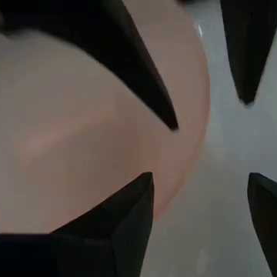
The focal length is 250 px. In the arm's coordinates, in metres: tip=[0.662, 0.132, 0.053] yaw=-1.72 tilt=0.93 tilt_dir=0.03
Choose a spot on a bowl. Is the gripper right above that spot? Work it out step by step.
Bowl: pixel (28, 138)
Where the gripper would land: (212, 214)
Offset right in the picture: about -0.151 m
Offset up in the picture: about 0.070 m
Picture right, in the arm's axes = (cos(yaw), sin(yaw)) = (cos(-1.72), sin(-1.72)) = (-0.149, -0.989)
Picture up, in the arm's axes = (-sin(yaw), cos(yaw)) = (0.989, -0.149)
Move = offset right * picture right + offset up * picture up = -0.151 * (-0.149, -0.989) + 0.070 * (0.989, -0.149) = (0.092, 0.139) m
Goal = tip + move = (0.662, 0.132) + (0.092, 0.139) = (0.754, 0.271) m
Distance to move = sqrt(0.092^2 + 0.139^2) = 0.167 m
Lined up (within 0.02 m)? 0.167 >= 0.02, so no
